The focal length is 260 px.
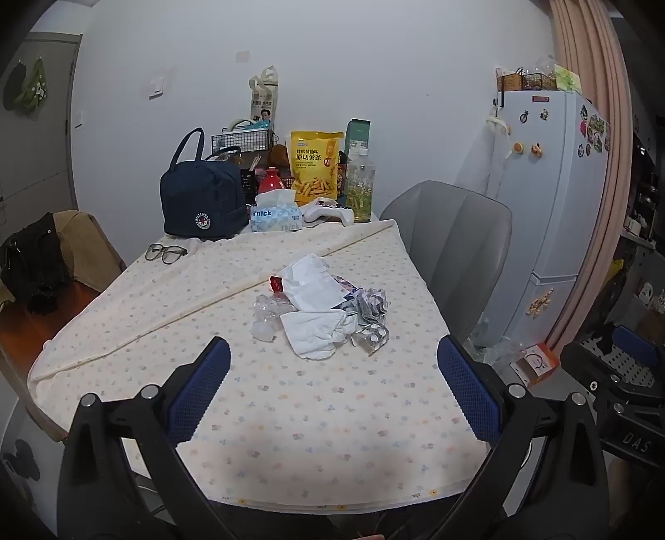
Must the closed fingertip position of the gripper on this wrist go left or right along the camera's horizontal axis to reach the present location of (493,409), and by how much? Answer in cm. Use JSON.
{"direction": "right", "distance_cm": 4.9}

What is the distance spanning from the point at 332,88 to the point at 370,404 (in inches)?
47.15

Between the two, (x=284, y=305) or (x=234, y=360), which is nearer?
(x=234, y=360)

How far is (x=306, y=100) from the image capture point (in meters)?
0.982

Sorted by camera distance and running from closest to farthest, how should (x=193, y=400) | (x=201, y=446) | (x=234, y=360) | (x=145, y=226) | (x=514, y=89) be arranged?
(x=193, y=400), (x=201, y=446), (x=234, y=360), (x=514, y=89), (x=145, y=226)

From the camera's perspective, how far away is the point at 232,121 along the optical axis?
3.225ft

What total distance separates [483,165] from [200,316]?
1409mm

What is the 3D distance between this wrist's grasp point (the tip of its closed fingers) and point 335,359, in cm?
20.9

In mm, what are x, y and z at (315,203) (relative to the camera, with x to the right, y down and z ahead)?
(-56, -207, 817)

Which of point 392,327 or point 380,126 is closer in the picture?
point 392,327

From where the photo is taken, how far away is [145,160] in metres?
1.008

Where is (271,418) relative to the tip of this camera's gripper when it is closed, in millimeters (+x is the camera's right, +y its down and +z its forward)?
(-65, 129, 105)

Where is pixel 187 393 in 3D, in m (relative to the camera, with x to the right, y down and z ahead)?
(-0.047, 0.041, 0.065)

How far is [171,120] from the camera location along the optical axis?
0.936m

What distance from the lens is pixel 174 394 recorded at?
0.201ft

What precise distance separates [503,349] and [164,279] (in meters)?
1.282

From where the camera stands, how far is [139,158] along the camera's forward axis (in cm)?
99.6

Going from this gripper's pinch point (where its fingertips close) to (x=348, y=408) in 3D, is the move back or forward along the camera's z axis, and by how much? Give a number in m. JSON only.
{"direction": "forward", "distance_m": 0.123}

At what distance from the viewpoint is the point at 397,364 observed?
313 millimetres

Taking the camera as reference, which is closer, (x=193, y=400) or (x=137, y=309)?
(x=193, y=400)

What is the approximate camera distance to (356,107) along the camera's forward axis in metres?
1.011

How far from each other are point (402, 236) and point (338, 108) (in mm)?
674

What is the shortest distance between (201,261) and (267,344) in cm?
28.5

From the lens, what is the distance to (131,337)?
11.53 inches

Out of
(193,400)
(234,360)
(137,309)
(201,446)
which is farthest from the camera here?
(137,309)

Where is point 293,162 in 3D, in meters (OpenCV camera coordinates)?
(-0.151, -0.406, 0.932)

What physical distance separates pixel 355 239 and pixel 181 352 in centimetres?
48.5
